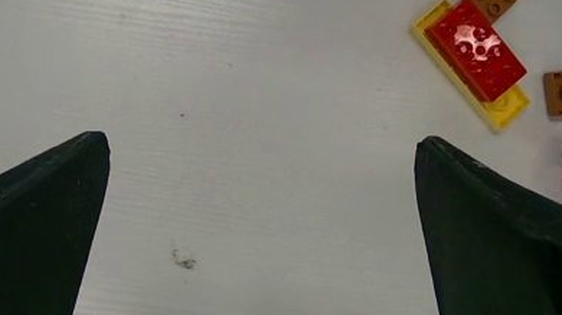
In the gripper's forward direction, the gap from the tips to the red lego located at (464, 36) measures 17.4 centimetres.
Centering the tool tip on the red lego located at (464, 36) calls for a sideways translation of 12.6 centimetres to the right.
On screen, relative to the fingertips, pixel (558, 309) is lower.
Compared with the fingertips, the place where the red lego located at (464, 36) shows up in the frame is higher.
